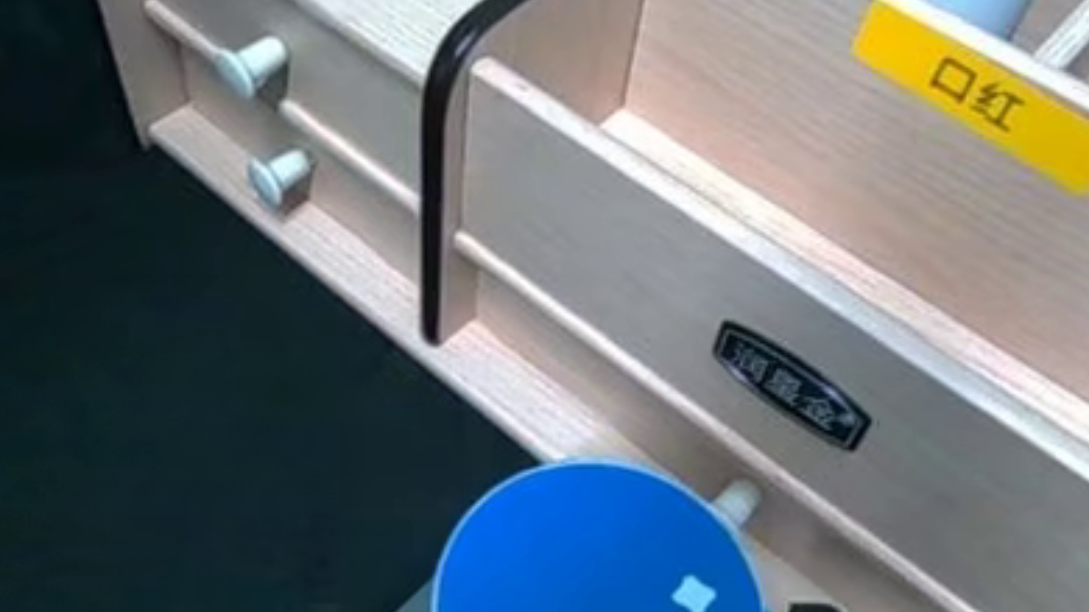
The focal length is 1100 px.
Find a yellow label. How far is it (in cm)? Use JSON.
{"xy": [906, 51], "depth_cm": 20.1}
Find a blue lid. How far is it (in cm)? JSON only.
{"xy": [596, 596], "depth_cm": 17.7}
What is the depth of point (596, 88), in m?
0.248
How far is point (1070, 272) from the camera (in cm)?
20.3
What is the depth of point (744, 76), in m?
0.232
